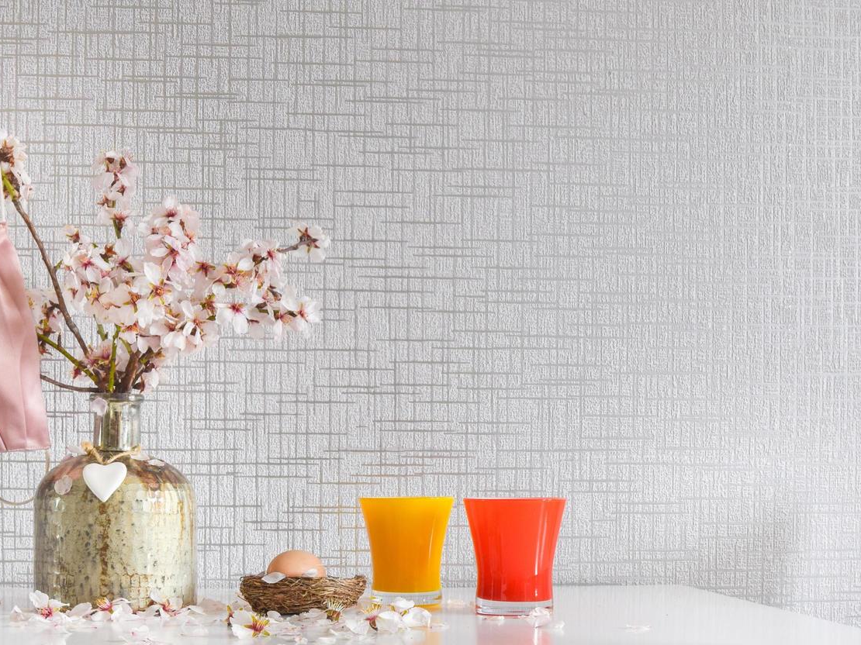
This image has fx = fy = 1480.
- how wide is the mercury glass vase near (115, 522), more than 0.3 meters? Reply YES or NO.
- NO
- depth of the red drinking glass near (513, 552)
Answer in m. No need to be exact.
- Approximately 1.4 meters
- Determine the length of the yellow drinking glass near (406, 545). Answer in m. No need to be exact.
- Approximately 0.1 meters
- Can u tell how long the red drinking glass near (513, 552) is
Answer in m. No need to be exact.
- Approximately 0.1 meters
